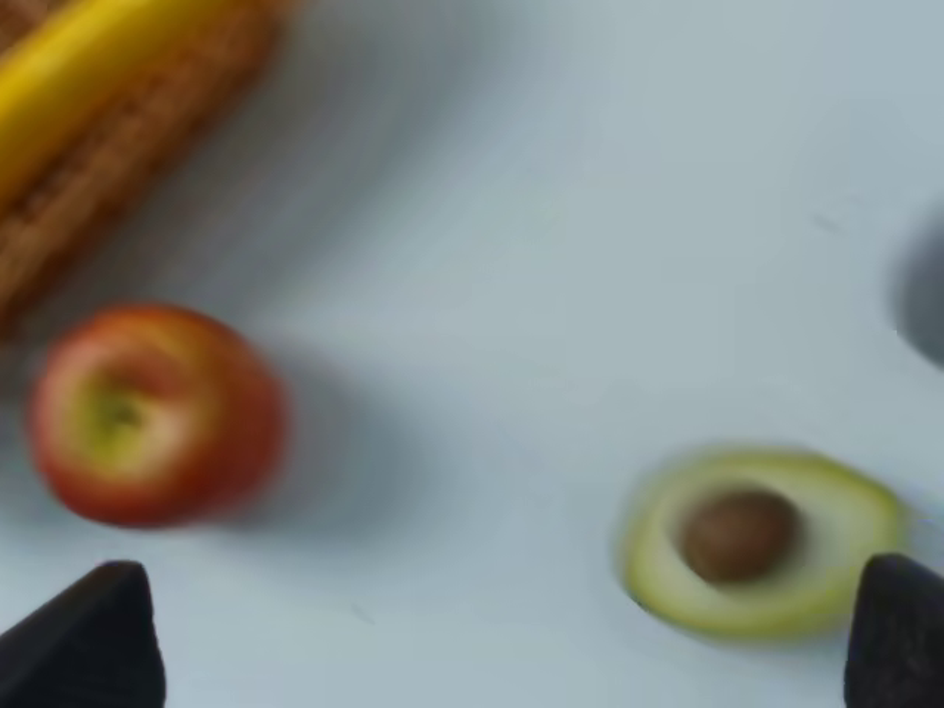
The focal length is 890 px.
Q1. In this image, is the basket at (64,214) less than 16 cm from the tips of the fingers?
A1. no

